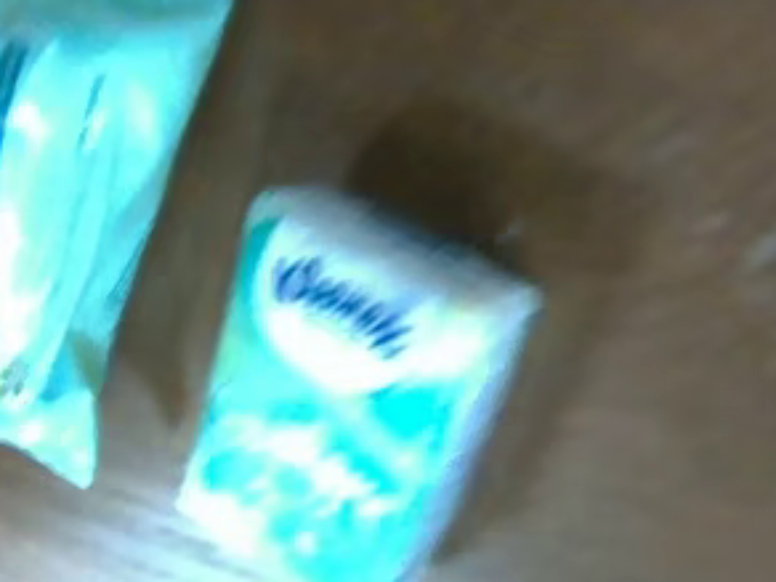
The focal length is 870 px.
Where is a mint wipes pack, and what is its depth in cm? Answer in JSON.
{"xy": [376, 320], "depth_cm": 14.8}
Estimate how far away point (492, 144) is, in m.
0.162
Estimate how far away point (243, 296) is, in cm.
16.4
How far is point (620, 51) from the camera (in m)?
0.147
